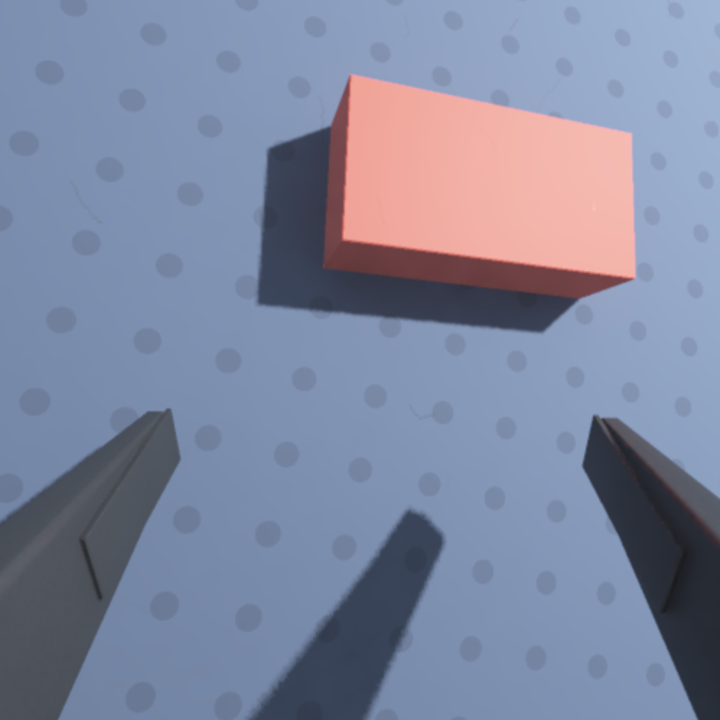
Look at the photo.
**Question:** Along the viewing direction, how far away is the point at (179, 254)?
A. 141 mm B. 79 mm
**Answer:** A

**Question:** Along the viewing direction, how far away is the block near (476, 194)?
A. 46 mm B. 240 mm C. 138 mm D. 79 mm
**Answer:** C

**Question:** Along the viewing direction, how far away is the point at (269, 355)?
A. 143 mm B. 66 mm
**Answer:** A

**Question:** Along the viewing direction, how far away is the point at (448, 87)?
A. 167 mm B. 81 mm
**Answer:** A

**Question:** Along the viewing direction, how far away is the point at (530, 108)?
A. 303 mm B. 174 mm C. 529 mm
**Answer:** B

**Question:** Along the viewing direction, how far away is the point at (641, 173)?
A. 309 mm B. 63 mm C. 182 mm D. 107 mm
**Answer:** C

